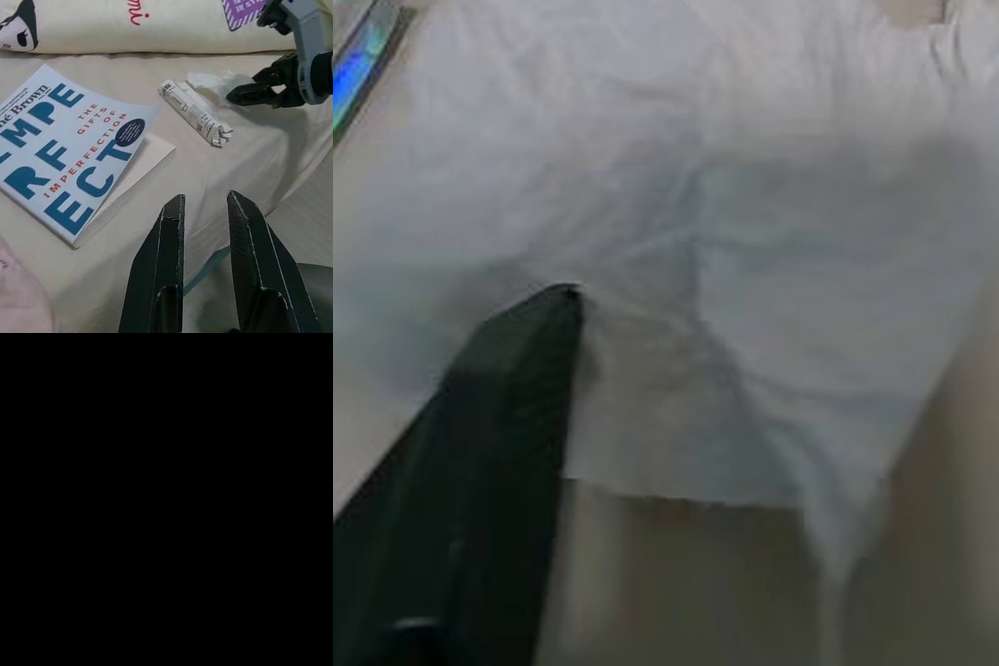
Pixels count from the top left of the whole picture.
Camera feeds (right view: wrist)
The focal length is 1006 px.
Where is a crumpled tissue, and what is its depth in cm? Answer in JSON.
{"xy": [704, 230], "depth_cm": 10.6}
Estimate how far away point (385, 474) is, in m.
0.077
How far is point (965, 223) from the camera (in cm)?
10.7
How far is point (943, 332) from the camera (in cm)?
10.2
